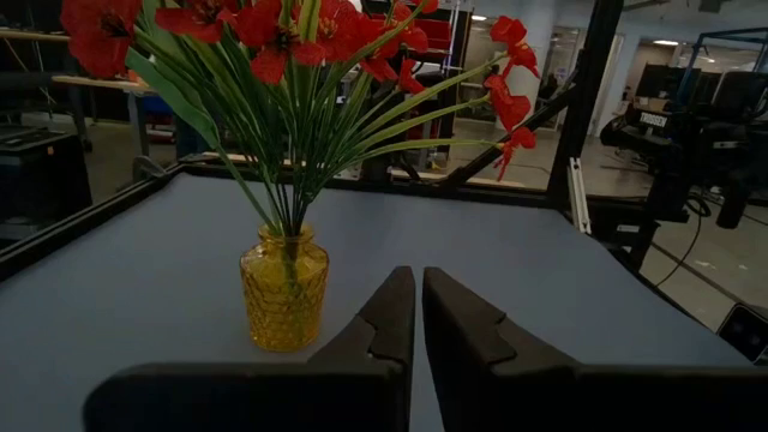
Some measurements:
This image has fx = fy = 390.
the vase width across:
0.065 m.
